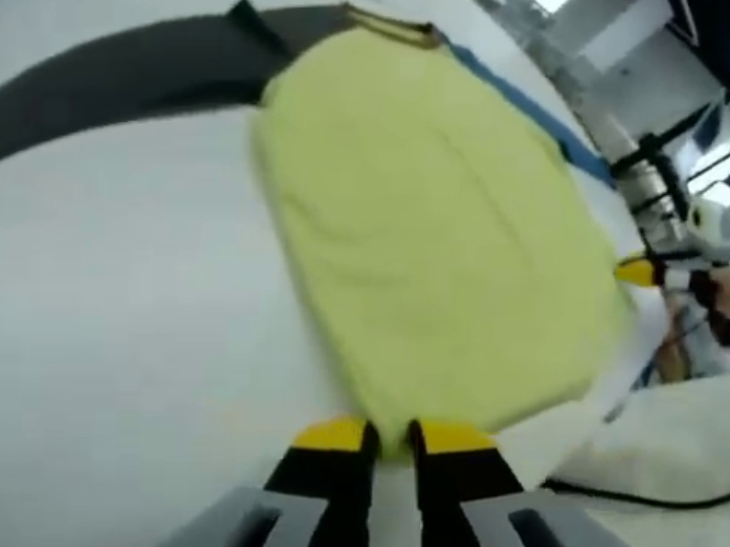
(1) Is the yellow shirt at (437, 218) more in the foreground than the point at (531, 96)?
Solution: Yes
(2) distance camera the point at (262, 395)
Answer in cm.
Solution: ~10.6 cm
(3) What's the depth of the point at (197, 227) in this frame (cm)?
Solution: ~12.0 cm
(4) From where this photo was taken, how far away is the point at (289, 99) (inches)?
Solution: ~6.7 in
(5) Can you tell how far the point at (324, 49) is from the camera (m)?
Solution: ~0.210 m
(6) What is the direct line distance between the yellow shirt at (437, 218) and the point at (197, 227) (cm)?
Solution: ~12.9 cm
